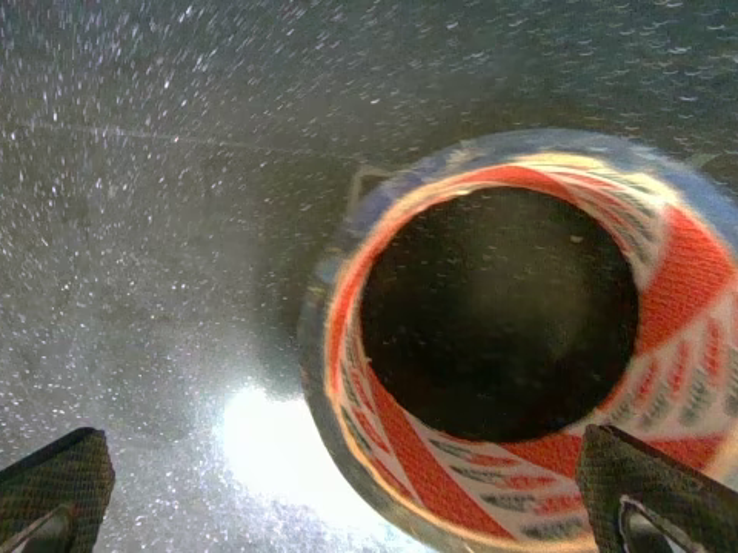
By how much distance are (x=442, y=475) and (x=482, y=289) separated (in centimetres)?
5.3

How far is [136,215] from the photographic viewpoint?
0.516ft

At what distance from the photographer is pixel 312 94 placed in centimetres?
14.8

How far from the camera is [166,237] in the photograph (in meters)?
0.157

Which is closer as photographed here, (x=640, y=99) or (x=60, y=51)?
(x=640, y=99)

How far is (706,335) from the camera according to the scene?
0.112 m

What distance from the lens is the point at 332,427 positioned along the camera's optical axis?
0.107m

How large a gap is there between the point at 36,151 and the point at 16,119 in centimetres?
1.3

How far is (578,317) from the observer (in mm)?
143

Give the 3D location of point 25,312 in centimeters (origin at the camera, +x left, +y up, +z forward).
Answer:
(11.7, -1.2, 16.5)

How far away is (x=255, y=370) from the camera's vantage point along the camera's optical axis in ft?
0.513

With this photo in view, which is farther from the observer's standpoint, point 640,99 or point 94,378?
point 94,378

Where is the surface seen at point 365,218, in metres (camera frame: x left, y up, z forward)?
(0.001, 0.017, 0.148)

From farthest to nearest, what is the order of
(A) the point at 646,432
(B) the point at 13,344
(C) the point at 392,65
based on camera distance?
1. (B) the point at 13,344
2. (C) the point at 392,65
3. (A) the point at 646,432

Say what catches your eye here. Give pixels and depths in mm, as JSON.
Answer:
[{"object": "tape roll", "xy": [394, 444], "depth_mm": 121}]

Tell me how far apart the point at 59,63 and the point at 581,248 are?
17.1 cm

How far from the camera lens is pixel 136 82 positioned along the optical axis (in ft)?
0.506

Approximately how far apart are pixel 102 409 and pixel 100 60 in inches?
4.48
